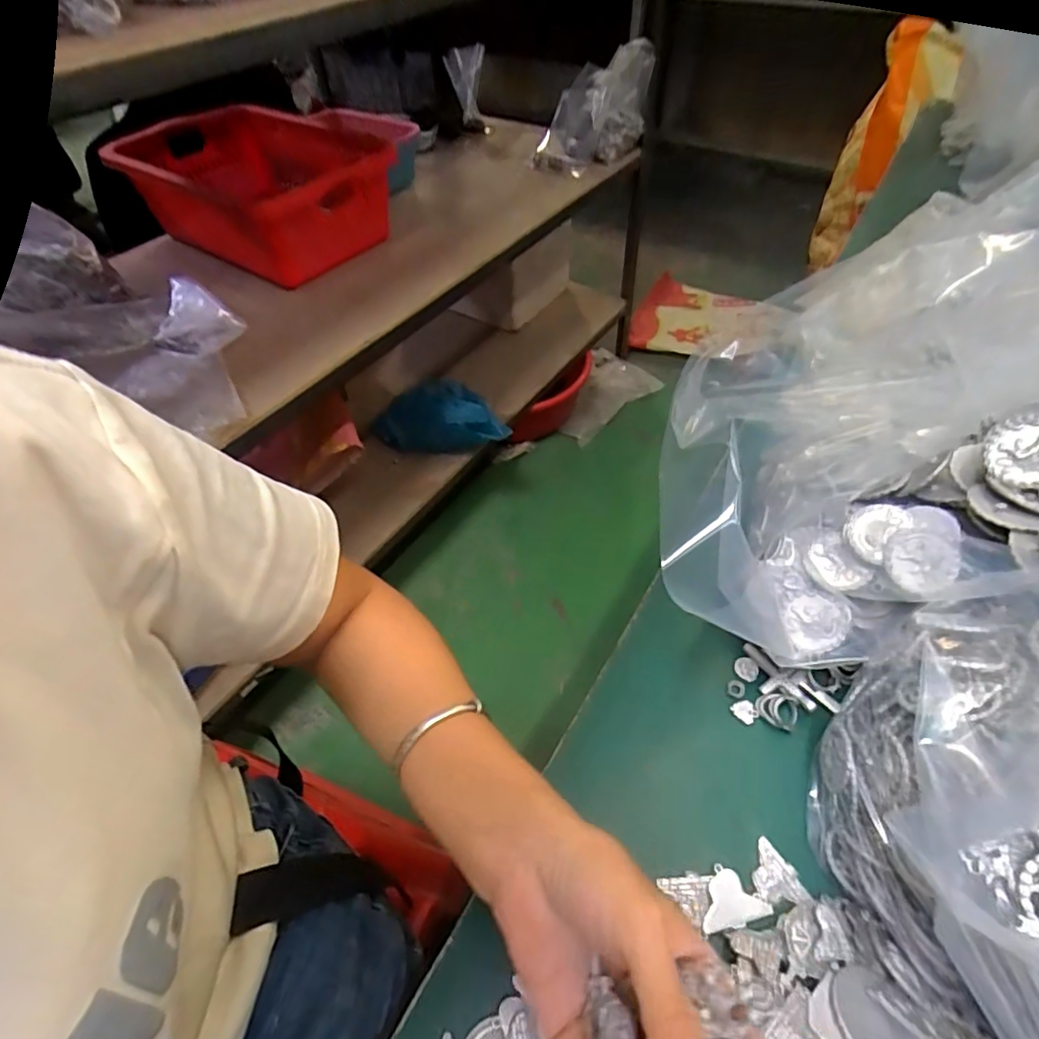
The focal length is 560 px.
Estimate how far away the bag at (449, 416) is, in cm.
120.4
